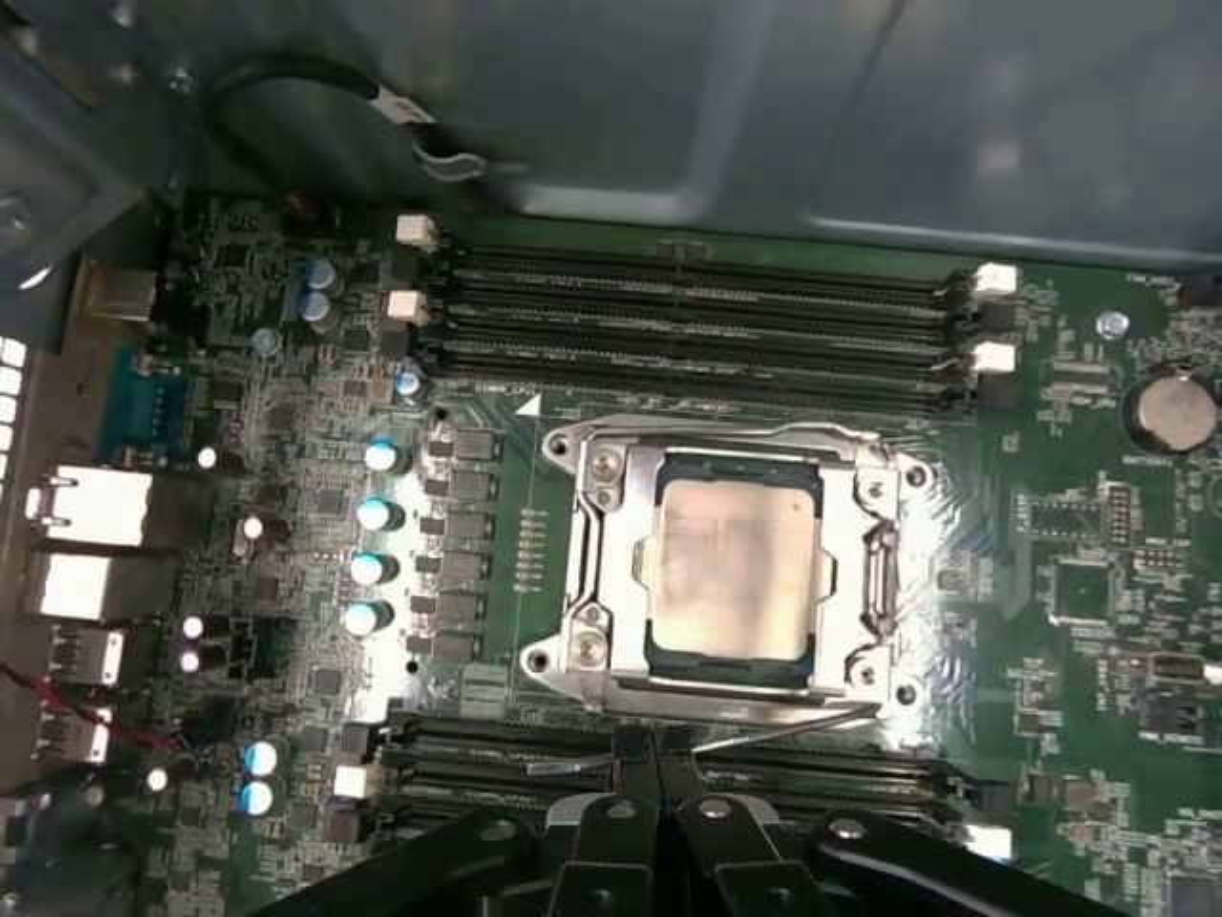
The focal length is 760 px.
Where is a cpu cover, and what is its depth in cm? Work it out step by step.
Location: (608, 554)
Endpoints: (570, 558), (897, 591)
Size in pixels = √((897 − 570)² + (591 − 558)²) = 329 px
Physical size ≈ 8.3 cm
Depth = focal length × physical size / size in pixels = 760 × 8.3 / 329 = 19.2 cm
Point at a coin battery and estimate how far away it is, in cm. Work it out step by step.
Location: (1169, 405)
Endpoints: (1134, 442), (1204, 385)
Size in pixels = √((1204 − 1134)² + (442 − 385)²) = 90 px
Physical size ≈ 2.3 cm
Depth = focal length × physical size / size in pixels = 760 × 2.3 / 90 = 19.4 cm
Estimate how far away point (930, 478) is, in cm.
19.7
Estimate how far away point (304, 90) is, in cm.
16.1
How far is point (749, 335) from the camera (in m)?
0.203
